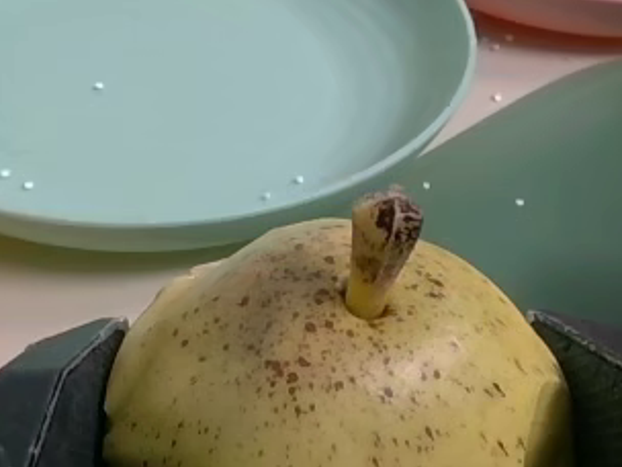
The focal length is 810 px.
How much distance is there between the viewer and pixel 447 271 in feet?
0.304

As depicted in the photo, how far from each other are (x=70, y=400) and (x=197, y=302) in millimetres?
17

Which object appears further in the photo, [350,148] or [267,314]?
[350,148]

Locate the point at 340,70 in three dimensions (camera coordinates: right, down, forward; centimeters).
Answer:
(0.9, -5.0, 25.5)

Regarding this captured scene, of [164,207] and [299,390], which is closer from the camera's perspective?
[299,390]

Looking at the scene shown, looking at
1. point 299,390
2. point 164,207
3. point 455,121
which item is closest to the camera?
point 299,390

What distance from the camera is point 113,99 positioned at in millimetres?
237

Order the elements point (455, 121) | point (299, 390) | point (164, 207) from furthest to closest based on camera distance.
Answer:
point (455, 121), point (164, 207), point (299, 390)

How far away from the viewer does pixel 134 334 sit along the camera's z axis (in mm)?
92

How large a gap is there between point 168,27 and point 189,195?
0.084 meters

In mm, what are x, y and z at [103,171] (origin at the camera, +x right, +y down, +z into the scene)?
(-55, -16, 211)

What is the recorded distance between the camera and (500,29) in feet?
0.958

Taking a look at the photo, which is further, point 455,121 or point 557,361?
point 455,121

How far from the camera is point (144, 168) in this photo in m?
0.214

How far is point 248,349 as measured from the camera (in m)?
0.080

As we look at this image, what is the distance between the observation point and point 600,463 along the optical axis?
8.3 centimetres

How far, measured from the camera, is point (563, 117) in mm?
250

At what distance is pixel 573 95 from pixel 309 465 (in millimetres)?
215

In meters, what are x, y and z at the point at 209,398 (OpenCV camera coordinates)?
(-0.010, 0.016, 0.078)

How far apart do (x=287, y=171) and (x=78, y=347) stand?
134 millimetres

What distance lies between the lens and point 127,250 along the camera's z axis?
0.183 m

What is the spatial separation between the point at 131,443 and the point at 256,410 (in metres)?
0.015
